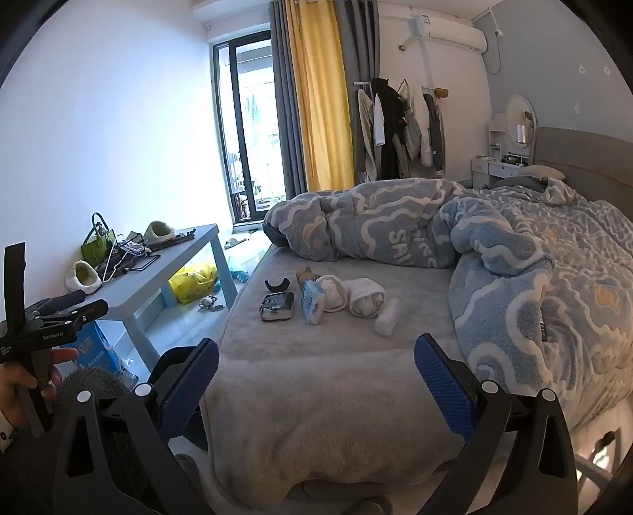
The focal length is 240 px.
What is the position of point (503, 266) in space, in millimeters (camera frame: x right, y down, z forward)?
(299, -1, 304)

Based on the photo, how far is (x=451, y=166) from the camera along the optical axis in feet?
6.89

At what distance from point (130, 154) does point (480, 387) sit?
1647 millimetres

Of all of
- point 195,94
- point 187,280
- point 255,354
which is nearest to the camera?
point 255,354

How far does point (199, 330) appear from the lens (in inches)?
43.44

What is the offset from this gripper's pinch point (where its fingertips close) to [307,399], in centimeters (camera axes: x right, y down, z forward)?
(-1.0, 12.4, 13.6)

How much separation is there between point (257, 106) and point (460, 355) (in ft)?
9.07

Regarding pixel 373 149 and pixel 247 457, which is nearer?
pixel 247 457

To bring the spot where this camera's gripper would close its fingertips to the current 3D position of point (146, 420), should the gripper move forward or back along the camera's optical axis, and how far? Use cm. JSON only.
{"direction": "back", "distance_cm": 8.2}

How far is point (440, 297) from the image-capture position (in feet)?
1.42

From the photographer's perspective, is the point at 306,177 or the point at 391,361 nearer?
the point at 391,361

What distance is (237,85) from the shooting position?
199.2 cm

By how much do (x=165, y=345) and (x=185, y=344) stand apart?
120 millimetres

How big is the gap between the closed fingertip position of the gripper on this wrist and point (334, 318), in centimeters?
27.9

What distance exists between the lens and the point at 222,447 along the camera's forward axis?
0.744ft

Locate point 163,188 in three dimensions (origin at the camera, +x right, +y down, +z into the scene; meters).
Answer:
(-1.058, -0.546, 1.383)

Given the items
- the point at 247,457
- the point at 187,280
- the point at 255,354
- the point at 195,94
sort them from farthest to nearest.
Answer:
the point at 195,94 > the point at 187,280 > the point at 255,354 > the point at 247,457

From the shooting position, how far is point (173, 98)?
4.378 feet

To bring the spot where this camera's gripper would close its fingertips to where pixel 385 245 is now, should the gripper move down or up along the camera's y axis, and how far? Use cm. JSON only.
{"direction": "up", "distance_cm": 8.8}

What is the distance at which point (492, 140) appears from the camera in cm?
182.5

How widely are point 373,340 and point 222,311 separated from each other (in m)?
1.08

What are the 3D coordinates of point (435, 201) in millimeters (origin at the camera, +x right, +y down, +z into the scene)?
(337, -184, 606)

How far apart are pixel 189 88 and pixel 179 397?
8.065ft

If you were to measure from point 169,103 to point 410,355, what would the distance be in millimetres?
2099

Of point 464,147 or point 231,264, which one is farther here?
point 464,147

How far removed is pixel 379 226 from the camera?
57.7cm

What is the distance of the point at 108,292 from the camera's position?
565 mm
